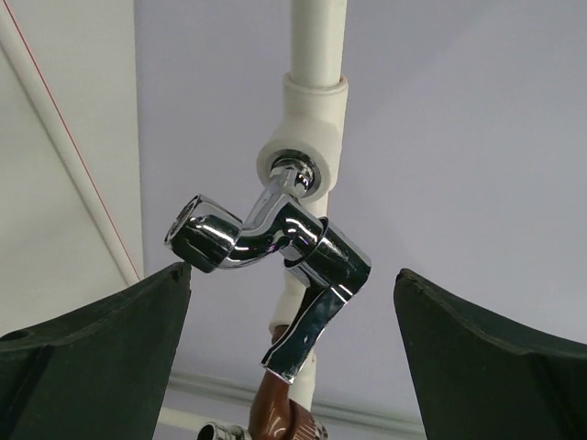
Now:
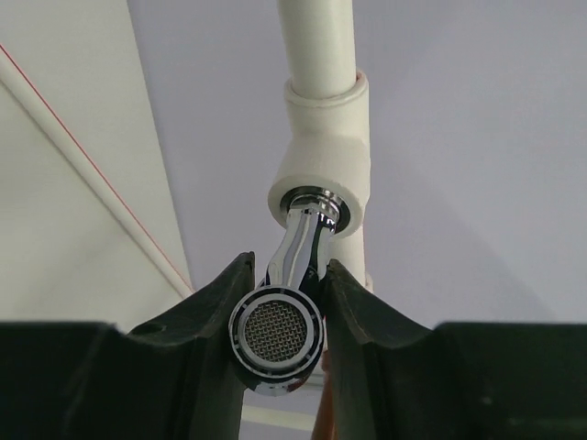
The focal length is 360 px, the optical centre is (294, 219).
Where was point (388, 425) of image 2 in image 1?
on the gripper
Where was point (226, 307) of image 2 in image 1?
on the gripper
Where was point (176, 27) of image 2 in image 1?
[176, 34]
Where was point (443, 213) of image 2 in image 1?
[395, 243]
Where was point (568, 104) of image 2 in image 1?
[508, 163]
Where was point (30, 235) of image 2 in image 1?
out of view
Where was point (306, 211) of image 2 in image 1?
[287, 168]
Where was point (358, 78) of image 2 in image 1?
[341, 80]
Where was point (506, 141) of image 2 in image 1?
[456, 186]
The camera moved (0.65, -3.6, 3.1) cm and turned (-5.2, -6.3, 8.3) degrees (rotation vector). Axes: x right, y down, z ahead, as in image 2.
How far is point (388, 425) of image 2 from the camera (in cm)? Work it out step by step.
In image 1: it moves with the camera, so can't triangulate
Estimated depth ≈ 6.5 cm
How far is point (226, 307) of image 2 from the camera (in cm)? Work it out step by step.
In image 1: it moves with the camera, so can't triangulate
Estimated depth ≈ 9.7 cm
